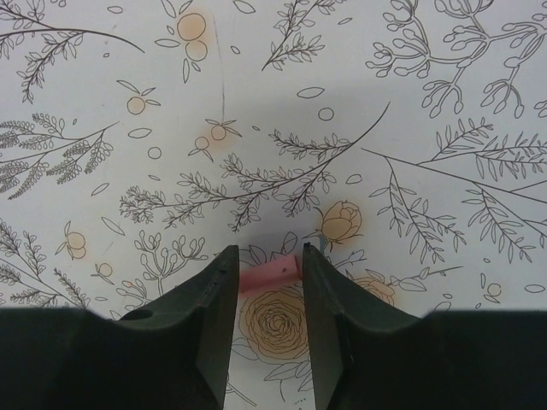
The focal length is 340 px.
Question: What depth would a depth sensor at the camera report for the pink cap near (270, 275)? Measure in centimetres.
Answer: Approx. 15.4 centimeters

Question: what depth is pixel (461, 237) at
Measure in centimetres.
Answer: Approx. 14.5 centimeters

Question: Is pixel (488, 218) more remote from the camera than pixel (97, 270)? True or false?
Answer: False

